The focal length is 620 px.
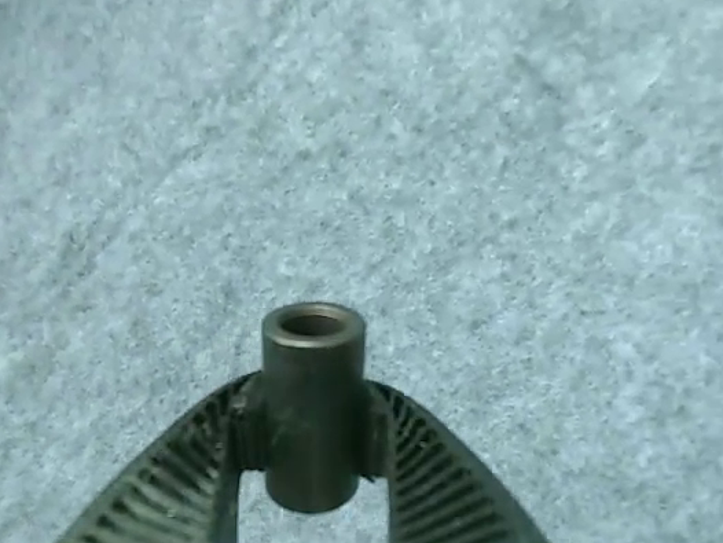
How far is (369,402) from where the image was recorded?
11.6 cm

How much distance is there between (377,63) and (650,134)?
0.251ft

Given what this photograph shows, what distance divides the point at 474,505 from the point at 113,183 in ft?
0.479

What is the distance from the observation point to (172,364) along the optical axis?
0.590ft

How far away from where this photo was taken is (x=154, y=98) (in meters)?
0.187

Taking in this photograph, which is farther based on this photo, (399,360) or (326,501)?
(399,360)

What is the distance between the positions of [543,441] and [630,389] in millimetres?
26

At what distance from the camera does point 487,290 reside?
0.555 feet

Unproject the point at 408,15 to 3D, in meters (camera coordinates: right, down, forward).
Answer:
(0.013, -0.073, 0.177)

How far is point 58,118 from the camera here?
0.191m

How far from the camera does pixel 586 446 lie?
0.534 feet

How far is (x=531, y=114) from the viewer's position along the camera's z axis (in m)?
0.171

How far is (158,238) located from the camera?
183mm

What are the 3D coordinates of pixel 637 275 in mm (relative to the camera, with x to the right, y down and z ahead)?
(72, 1, 164)

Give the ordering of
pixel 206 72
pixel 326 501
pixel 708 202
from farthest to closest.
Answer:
1. pixel 206 72
2. pixel 708 202
3. pixel 326 501

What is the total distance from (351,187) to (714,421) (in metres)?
0.113

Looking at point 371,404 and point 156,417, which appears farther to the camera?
point 156,417

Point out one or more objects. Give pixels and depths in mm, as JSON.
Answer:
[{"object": "black sleeve", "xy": [309, 413], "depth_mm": 108}]
